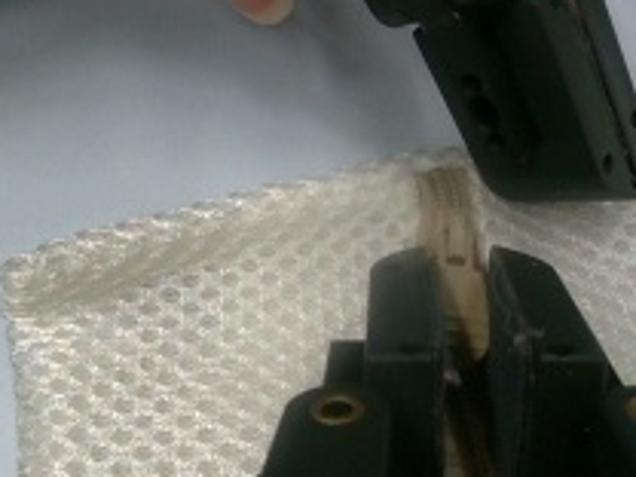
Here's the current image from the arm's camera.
Query: How far is pixel (331, 181) located from pixel (233, 209)?
A) 0.009m
B) 0.039m
C) 0.079m
D) 0.019m
Result: D)
Query: What's the range from the camera to pixel (454, 133)?
A) 0.065m
B) 0.279m
C) 0.135m
Result: C)
Query: Tell me the distance from the viewpoint to pixel (194, 32).
A) 0.155m
B) 0.317m
C) 0.076m
Result: A)
Query: Distance of pixel (233, 209) from the lens?
A) 0.220m
B) 0.391m
C) 0.124m
Result: C)
Query: How far away does pixel (331, 181) sit from the point where this was shot?
A) 0.502m
B) 0.128m
C) 0.253m
Result: B)
Query: From where the camera is, is pixel (570, 224) the more distant one compared to pixel (536, 295)?
A) No
B) Yes
Result: B)
